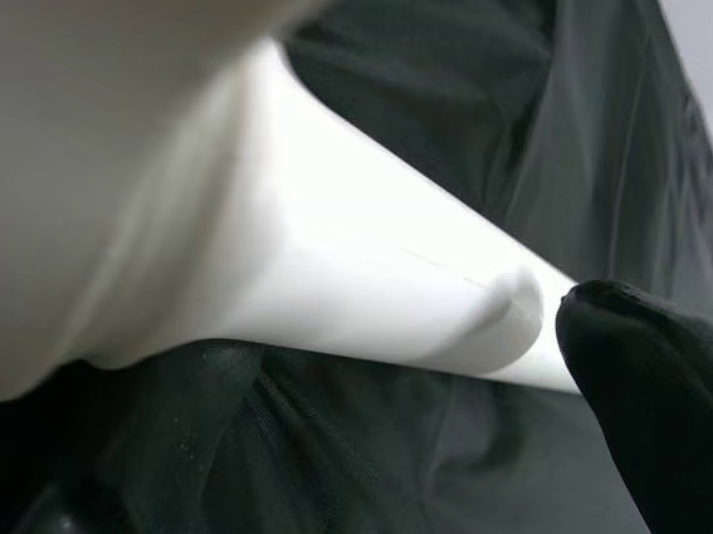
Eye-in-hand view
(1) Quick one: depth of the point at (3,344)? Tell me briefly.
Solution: 63 mm.
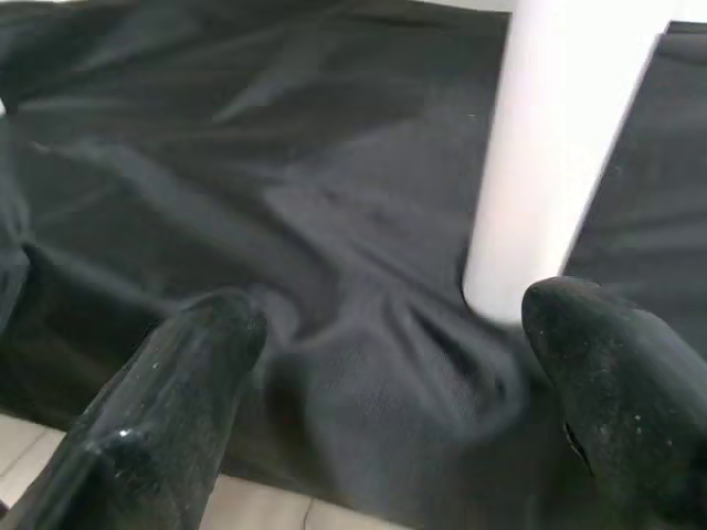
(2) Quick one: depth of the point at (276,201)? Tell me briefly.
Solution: 209 mm.
